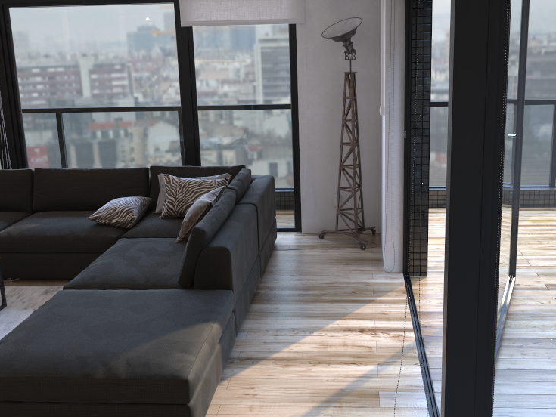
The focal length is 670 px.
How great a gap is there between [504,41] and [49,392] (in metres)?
2.23

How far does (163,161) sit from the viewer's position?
5.98 metres

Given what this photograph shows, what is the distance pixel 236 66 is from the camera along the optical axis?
569 centimetres

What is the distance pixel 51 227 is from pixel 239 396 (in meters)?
2.38

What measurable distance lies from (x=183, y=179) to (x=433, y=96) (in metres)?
38.5

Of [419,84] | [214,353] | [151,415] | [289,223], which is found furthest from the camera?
[289,223]

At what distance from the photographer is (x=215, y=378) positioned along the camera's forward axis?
3.24 meters

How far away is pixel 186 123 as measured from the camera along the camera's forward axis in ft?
19.1

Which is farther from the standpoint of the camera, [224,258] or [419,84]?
[419,84]

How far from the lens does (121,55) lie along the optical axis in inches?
228

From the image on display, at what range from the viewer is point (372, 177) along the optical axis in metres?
5.71

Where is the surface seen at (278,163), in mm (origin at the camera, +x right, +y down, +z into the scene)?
(2, -394, 5862)

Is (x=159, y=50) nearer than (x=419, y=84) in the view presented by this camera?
No

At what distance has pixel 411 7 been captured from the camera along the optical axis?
437 centimetres

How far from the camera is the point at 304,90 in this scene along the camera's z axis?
220 inches

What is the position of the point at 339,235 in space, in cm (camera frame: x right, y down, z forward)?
(53, 23, 581)

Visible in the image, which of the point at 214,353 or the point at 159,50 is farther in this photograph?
the point at 159,50

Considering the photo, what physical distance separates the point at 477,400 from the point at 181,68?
420cm

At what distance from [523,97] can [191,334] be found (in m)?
1.85

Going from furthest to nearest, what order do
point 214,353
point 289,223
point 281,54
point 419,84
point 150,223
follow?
point 289,223 → point 281,54 → point 150,223 → point 419,84 → point 214,353

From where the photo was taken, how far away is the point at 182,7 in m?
5.52

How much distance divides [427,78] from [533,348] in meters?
2.65

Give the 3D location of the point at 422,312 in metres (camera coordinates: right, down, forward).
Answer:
(0.92, 0.66, 4.23)
